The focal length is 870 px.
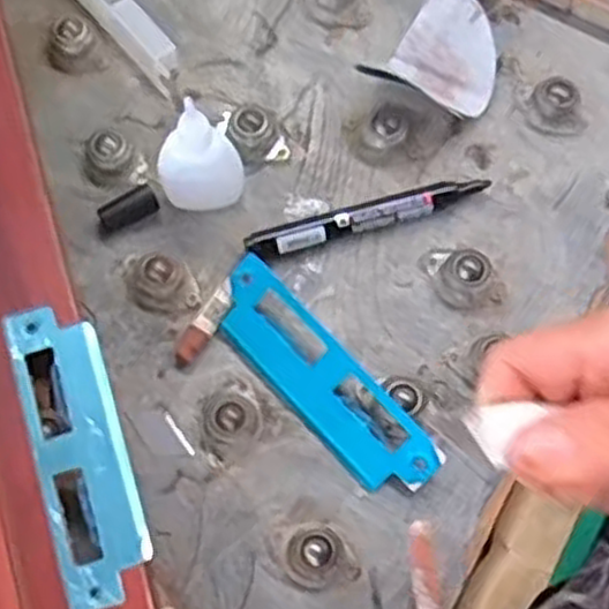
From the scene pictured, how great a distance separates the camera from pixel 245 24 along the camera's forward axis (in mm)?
523

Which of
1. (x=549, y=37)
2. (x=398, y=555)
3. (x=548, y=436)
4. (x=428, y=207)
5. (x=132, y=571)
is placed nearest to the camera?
(x=548, y=436)

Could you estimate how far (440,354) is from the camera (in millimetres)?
450

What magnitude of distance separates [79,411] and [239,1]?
0.271m

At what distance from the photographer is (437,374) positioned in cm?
44.7

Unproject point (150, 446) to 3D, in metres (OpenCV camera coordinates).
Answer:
(-0.077, 0.072, 0.430)

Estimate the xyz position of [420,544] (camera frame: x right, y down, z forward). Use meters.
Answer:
(0.031, 0.064, 0.224)

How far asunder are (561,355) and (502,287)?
23.0cm

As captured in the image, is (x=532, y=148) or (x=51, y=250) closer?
(x=51, y=250)

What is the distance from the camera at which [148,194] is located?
47.4cm

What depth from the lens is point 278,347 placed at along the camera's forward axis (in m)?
0.442

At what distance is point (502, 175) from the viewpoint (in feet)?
1.616

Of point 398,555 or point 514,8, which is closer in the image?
point 398,555

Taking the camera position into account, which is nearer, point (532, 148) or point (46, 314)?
point (46, 314)

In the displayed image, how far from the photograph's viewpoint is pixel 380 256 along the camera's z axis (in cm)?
47.1

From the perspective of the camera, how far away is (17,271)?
421mm

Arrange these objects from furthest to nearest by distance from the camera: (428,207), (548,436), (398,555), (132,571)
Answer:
(428,207)
(398,555)
(132,571)
(548,436)

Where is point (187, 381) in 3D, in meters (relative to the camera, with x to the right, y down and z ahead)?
(-0.060, 0.040, 0.443)

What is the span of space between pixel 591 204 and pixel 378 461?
190mm

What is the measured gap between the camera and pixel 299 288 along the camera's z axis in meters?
0.461

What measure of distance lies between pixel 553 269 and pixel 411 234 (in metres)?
0.079

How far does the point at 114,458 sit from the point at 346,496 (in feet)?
0.377

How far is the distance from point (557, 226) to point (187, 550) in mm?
263
